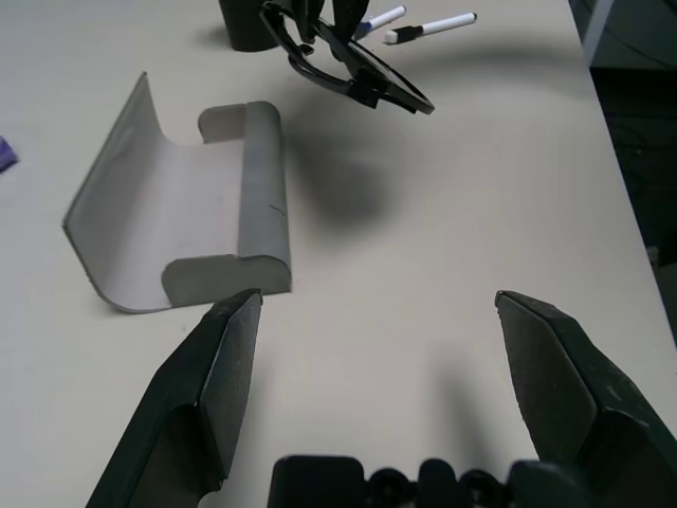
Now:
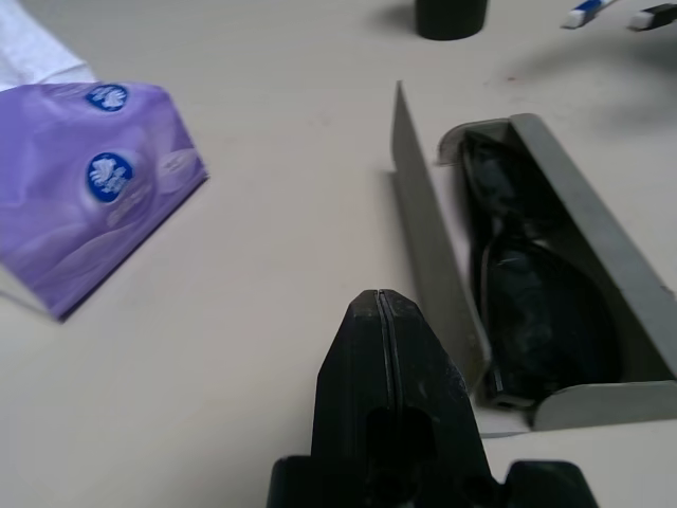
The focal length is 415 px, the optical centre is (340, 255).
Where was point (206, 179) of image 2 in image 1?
[16, 161]
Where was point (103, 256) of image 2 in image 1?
out of view
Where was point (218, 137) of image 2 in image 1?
[36, 130]
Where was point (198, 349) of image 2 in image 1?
out of view
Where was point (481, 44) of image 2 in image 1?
[277, 55]
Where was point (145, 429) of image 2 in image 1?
out of view
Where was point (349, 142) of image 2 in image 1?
hidden
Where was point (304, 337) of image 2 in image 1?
[71, 260]
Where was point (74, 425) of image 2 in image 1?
out of view
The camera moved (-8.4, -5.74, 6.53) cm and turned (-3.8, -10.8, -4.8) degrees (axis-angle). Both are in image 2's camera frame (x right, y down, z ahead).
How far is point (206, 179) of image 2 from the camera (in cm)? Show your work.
In image 1: (16, 161)
Lens distortion: too large to triangulate
Depth ≈ 26.7 cm
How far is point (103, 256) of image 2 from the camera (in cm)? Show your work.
In image 1: out of view, so can't triangulate
Depth ≈ 20.8 cm
